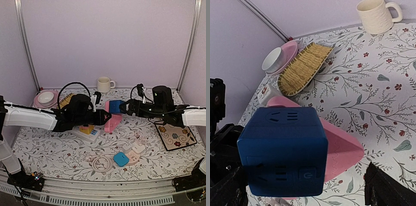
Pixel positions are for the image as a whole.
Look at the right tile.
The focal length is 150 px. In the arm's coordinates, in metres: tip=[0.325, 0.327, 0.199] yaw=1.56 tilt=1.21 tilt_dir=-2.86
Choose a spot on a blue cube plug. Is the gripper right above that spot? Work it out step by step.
Blue cube plug: at (281, 150)
Where the gripper would land: (305, 177)
Gap right in the picture ≈ 0.002 m
Gap up in the picture ≈ 0.013 m
Picture right, in the arm's axes = (cos(yaw), sin(yaw)) = (cos(1.56), sin(1.56)) = (0.011, 1.000)
Picture up, in the arm's axes = (-sin(yaw), cos(yaw)) = (-1.000, 0.011)
Move = gap right × picture right + gap up × picture up = 0.002 × (0.011, 1.000) + 0.013 × (-1.000, 0.011) = (-0.013, 0.002) m
New position = tip + move = (0.325, 0.327) + (-0.013, 0.002) = (0.312, 0.329) m
Length of the move = √((-0.013)² + 0.002²) = 0.013 m
Lined up (within 0.02 m)? 0.013 < 0.02, so yes
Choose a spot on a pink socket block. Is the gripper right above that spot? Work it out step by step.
Pink socket block: at (342, 148)
Where the gripper would land: (305, 177)
Gap right in the picture ≈ 0.004 m
Gap up in the picture ≈ 0.039 m
Picture right, in the arm's axes = (cos(yaw), sin(yaw)) = (cos(1.56), sin(1.56)) = (0.011, 1.000)
Picture up, in the arm's axes = (-sin(yaw), cos(yaw)) = (-1.000, 0.011)
Move = gap right × picture right + gap up × picture up = 0.004 × (0.011, 1.000) + 0.039 × (-1.000, 0.011) = (-0.039, 0.004) m
New position = tip + move = (0.325, 0.327) + (-0.039, 0.004) = (0.286, 0.331) m
Length of the move = √((-0.039)² + 0.004²) = 0.039 m
Lined up (within 0.02 m)? 0.039 ≥ 0.02, so no
